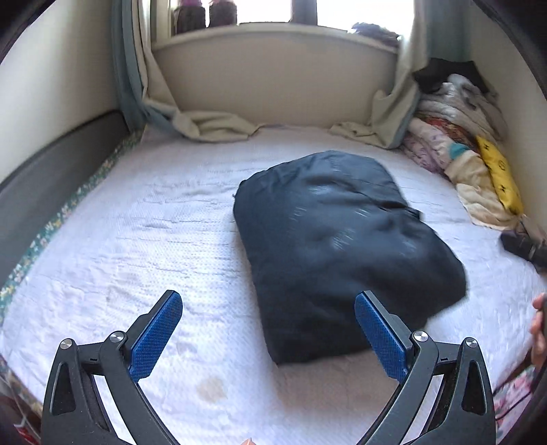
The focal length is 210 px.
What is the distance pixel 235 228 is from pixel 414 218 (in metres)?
0.323

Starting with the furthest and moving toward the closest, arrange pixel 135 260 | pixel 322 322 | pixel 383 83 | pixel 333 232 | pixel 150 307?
pixel 383 83 → pixel 135 260 → pixel 150 307 → pixel 333 232 → pixel 322 322

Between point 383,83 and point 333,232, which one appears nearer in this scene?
point 333,232

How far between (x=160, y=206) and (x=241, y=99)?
26.76 inches

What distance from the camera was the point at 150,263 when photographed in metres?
0.344

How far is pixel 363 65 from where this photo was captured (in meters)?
0.690

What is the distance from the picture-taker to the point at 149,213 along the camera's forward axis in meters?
0.460

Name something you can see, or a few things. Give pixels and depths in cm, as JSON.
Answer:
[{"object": "white textured bed cover", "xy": [137, 240], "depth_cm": 38.8}, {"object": "cream curtain hem", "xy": [212, 127], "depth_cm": 80.2}, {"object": "dark navy padded garment", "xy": [342, 250], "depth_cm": 20.6}]

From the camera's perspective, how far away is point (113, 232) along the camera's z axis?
0.407 metres

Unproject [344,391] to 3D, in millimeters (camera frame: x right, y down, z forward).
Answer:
(93, 192, 191)

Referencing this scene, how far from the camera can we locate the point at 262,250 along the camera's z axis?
26.8cm

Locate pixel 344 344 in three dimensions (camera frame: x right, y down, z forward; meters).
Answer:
(0.078, 0.113, 0.183)

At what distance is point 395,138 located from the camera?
74.1 cm

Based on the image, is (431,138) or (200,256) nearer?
(200,256)

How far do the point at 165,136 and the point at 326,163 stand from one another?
2.728 feet

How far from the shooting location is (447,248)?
166 millimetres

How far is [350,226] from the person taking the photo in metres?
0.223

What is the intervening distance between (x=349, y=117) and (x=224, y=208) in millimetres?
848
